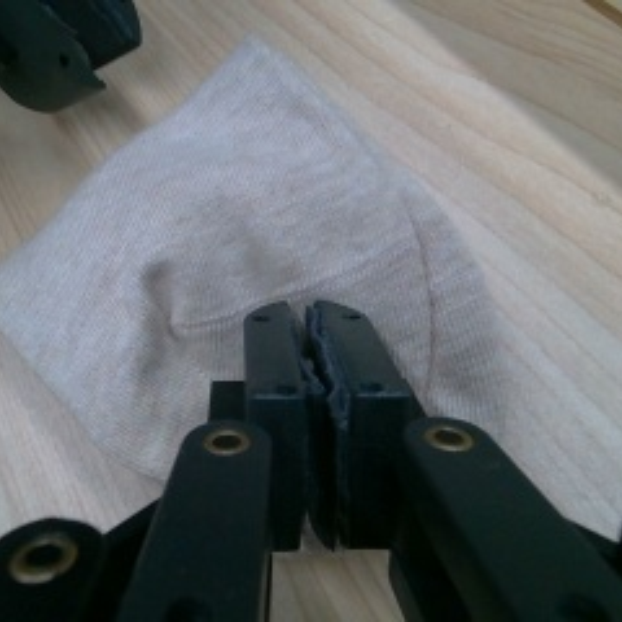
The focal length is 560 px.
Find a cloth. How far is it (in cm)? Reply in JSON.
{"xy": [247, 211], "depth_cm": 11.0}
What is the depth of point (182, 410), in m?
0.102
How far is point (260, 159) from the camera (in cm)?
11.7
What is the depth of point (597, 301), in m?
0.123
